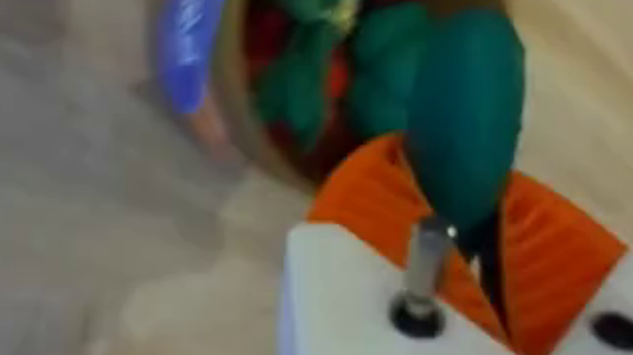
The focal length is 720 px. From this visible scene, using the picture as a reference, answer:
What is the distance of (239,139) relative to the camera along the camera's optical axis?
277mm

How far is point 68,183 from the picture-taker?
12.51 inches

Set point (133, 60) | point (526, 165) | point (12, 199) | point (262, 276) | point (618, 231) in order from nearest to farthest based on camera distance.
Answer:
point (12, 199), point (133, 60), point (262, 276), point (526, 165), point (618, 231)

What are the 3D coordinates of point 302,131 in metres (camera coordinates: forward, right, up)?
(0.266, -0.005, 0.017)

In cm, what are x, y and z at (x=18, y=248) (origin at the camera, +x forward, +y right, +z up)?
(30.9, -13.0, -3.1)

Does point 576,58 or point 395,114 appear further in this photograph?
point 576,58

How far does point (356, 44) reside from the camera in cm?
31.4

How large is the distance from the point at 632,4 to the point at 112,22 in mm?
391

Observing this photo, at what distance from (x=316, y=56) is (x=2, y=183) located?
0.477 ft

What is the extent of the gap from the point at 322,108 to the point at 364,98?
0.147 feet

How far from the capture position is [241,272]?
37.5 centimetres

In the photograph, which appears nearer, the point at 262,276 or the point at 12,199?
the point at 12,199

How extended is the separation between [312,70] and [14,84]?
13.0 cm

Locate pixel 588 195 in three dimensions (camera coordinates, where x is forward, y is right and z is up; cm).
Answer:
(53.5, 19.3, -1.2)

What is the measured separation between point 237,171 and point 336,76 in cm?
8.4

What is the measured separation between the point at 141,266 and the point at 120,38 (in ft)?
0.356

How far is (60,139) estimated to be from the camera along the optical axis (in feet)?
1.027

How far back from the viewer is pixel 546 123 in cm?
50.0

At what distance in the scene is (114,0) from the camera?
0.319 meters

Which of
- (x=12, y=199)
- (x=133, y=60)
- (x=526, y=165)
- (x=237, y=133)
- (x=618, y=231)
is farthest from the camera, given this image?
(x=618, y=231)

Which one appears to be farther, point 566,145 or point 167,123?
point 566,145

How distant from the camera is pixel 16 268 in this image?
309 millimetres

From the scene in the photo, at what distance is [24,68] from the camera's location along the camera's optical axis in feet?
0.987
